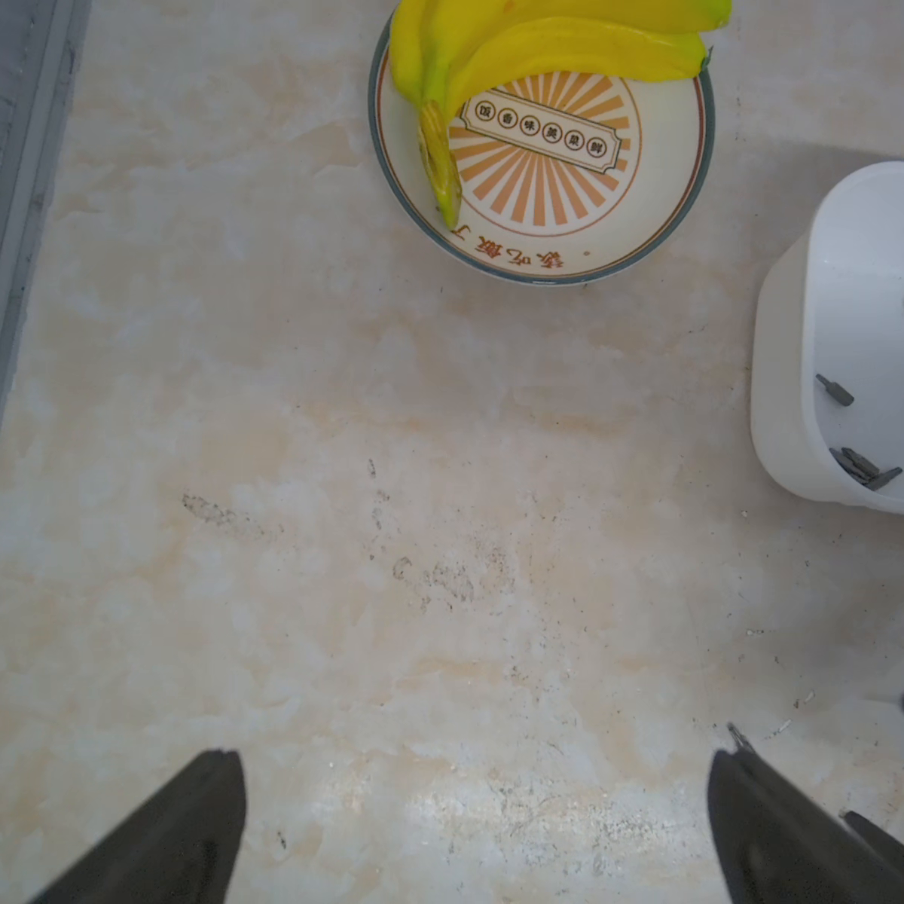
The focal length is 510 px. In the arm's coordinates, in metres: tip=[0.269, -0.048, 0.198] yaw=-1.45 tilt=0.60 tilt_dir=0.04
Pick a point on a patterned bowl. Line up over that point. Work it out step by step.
Patterned bowl: at (581, 155)
Spot straight below the gripper: (434, 610)
Offset right in the image ≈ 0.088 m
Offset up in the image ≈ 0.251 m
Image right, in the arm's axes = (cos(yaw), sin(yaw)) = (cos(-1.45), sin(-1.45)) = (0.121, -0.993)
Image up, in the arm's axes = (-sin(yaw), cos(yaw)) = (0.993, 0.121)
Move = offset right × image right + offset up × image up = 0.088 × (0.121, -0.993) + 0.251 × (0.993, 0.121) = (0.260, -0.057) m
New position = tip + move = (0.269, -0.048) + (0.260, -0.057) = (0.529, -0.105) m
Distance to move = √(0.260² + (-0.057)²) = 0.266 m
Lined up to begin with (within 0.02 m)? 0.266 ≥ 0.02, so no
